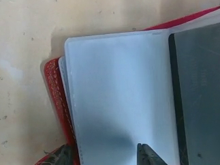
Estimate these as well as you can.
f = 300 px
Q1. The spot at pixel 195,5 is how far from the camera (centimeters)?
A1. Approx. 17.8 cm

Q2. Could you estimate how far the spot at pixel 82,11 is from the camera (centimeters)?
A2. Approx. 14.8 cm

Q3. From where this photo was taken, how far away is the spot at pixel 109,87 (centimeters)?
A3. Approx. 15.0 cm

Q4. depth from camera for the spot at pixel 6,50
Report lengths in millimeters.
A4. Approx. 133 mm

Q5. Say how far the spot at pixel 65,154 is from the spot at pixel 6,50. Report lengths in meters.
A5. Approx. 0.054 m

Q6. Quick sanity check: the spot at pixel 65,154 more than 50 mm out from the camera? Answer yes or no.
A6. Yes

